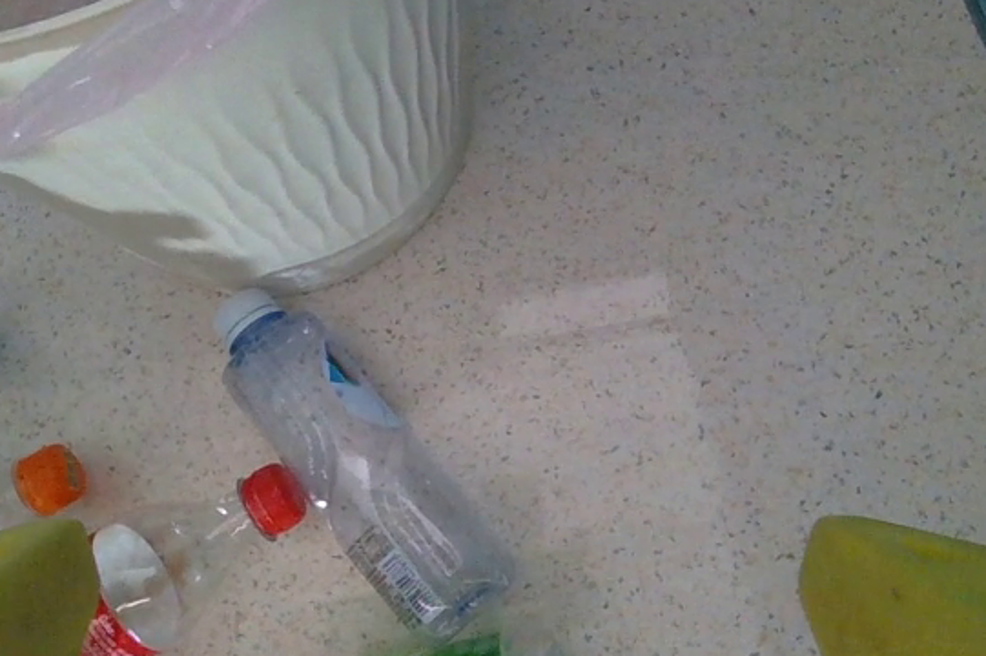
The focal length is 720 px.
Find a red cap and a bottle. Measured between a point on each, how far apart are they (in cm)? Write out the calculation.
Red cap: pixel (272, 492), depth ≈ 31.2 cm
Bottle: pixel (405, 527), depth ≈ 29.4 cm
Offset across the image ≈ 6.0 cm
Depth offset = 31.2 - 29.4 = 1.8 cm
Total distance = √(offset across the image² + depth offset²) = √(6.0² + 1.8²) = 6.3 cm
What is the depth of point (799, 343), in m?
0.349
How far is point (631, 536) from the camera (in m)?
0.332
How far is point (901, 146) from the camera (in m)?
0.372
